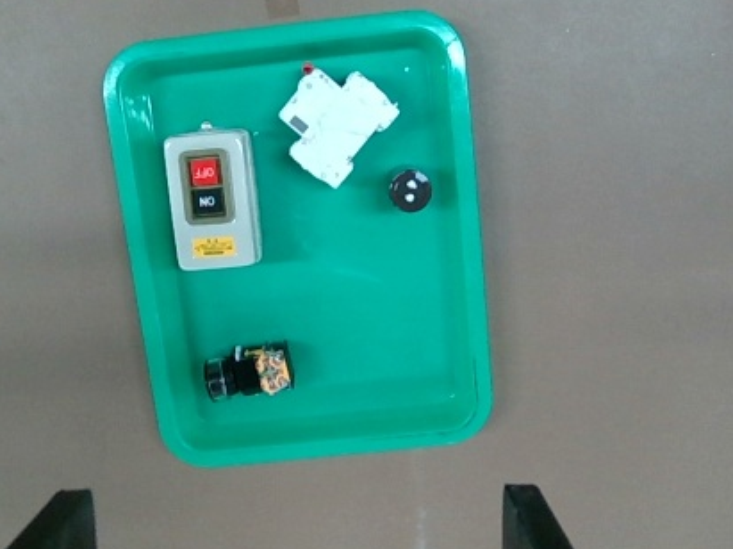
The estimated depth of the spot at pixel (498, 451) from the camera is 59.0 cm.
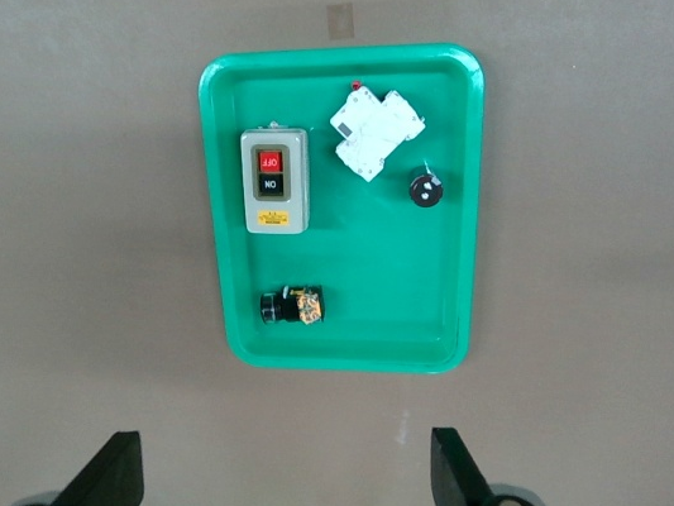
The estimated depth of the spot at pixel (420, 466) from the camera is 61.6 cm.
